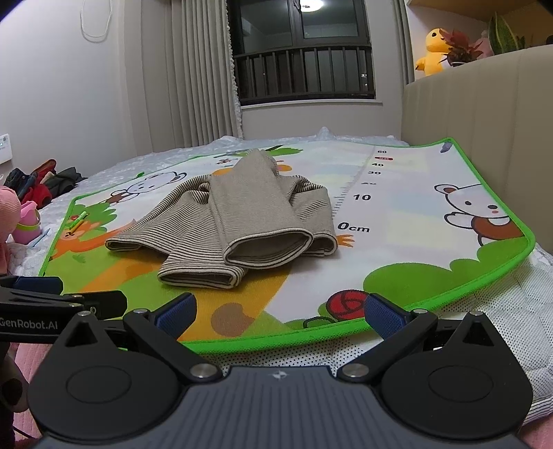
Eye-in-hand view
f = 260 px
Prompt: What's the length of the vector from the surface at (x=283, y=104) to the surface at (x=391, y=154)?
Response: ~1665 millimetres

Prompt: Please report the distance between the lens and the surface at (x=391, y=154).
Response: ~752 millimetres

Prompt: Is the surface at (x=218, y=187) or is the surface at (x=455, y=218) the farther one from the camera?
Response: the surface at (x=218, y=187)

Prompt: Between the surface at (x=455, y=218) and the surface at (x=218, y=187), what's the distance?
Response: ~370 millimetres

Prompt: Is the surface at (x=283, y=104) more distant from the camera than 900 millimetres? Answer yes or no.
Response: yes

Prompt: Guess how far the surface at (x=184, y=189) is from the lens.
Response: ~453 millimetres

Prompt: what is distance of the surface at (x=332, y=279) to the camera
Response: ~234 millimetres

